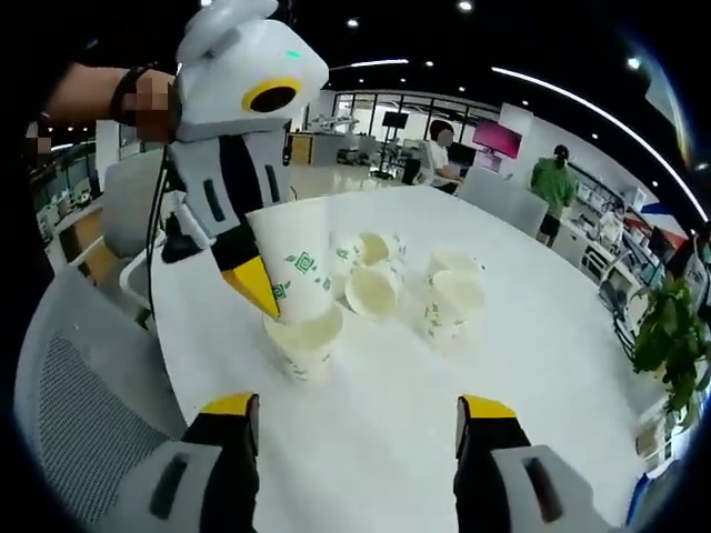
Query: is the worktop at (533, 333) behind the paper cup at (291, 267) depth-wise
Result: Yes
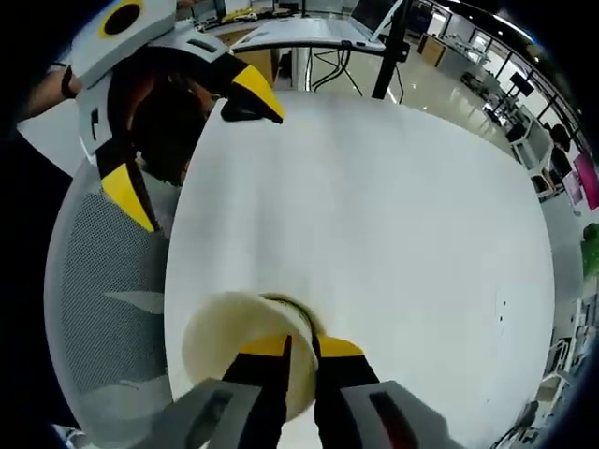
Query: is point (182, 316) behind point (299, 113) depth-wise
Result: No
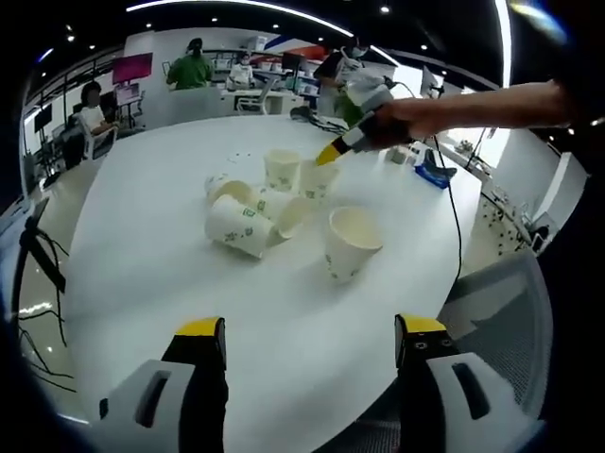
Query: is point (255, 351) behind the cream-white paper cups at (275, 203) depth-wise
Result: No
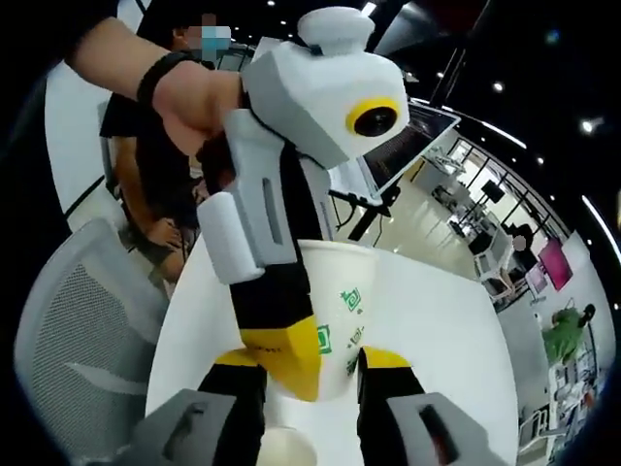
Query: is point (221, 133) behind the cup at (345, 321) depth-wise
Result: No
